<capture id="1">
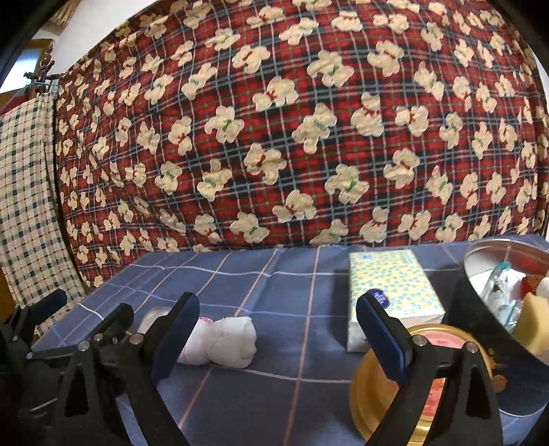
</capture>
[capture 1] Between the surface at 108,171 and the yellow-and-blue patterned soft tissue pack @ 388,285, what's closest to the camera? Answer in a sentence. The yellow-and-blue patterned soft tissue pack @ 388,285 is the nearer one.
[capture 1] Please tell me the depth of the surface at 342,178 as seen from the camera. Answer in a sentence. I'd say 33.9 centimetres.
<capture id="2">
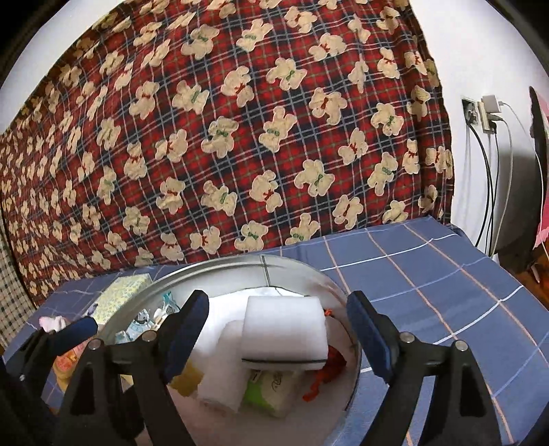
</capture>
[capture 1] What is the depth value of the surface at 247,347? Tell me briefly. 17.2 centimetres, roughly.
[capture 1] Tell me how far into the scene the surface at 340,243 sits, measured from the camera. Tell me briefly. Around 40.1 centimetres.
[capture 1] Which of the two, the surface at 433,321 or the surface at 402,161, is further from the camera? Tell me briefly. Probably the surface at 402,161.
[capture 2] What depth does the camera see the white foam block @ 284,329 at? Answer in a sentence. It's about 13.1 centimetres away.
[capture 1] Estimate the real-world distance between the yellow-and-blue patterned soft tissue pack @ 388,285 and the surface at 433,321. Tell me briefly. About 6.3 centimetres apart.
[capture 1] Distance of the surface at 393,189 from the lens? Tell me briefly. Around 33.5 centimetres.
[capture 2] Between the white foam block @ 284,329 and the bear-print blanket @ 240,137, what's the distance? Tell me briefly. Roughly 33.3 centimetres in a straight line.
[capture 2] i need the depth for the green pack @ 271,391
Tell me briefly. Roughly 12.4 centimetres.
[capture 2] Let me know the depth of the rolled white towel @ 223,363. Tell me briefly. 12.6 centimetres or so.
